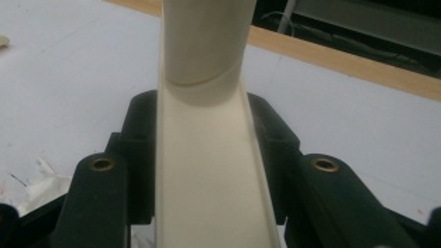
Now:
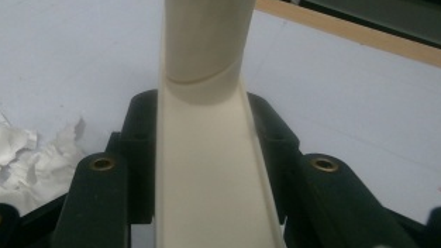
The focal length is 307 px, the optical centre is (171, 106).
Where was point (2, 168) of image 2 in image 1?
hidden
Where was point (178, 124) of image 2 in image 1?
moved
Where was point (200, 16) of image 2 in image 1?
moved
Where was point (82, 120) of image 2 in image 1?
hidden
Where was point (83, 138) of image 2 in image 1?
hidden
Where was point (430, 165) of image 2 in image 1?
[410, 190]
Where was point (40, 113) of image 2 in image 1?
[77, 159]
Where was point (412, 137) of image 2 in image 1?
[395, 164]
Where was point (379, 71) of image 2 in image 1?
[366, 102]
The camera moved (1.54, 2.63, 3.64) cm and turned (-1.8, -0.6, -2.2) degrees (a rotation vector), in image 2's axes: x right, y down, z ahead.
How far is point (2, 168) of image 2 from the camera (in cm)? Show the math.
Same point in image 1: hidden, so can't triangulate
Estimated depth ≈ 16.6 cm
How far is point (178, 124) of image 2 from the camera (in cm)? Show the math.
Same point in image 1: it moved, so can't triangulate
Estimated depth ≈ 8.8 cm
